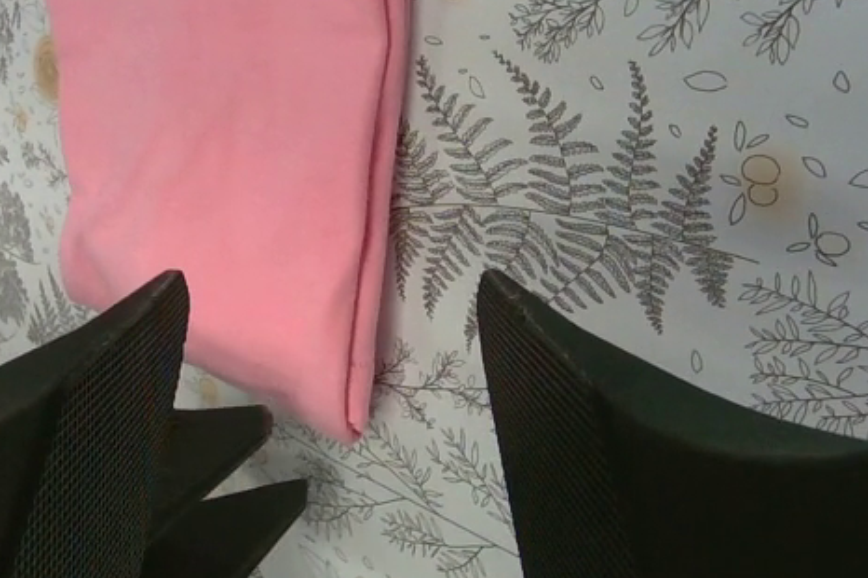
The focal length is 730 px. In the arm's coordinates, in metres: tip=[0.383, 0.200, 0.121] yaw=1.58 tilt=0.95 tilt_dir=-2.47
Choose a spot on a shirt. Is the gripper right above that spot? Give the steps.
Shirt: pixel (226, 92)
Where the gripper would land: (557, 210)
Error right in the image ≈ -0.132 m
Error up in the image ≈ 0.033 m
Image right, in the arm's axes = (cos(yaw), sin(yaw)) = (cos(1.58), sin(1.58)) = (-0.009, 1.000)
Image up, in the arm's axes = (-sin(yaw), cos(yaw)) = (-1.000, -0.009)
Move = error right * image right + error up * image up = -0.132 * (-0.009, 1.000) + 0.033 * (-1.000, -0.009) = (-0.032, -0.132) m
Target = tip + move = (0.383, 0.200) + (-0.032, -0.132) = (0.351, 0.068) m
Distance to move = sqrt((-0.032)^2 + (-0.132)^2) = 0.136 m
Lined up (within 0.02 m)? 0.136 >= 0.02, so no
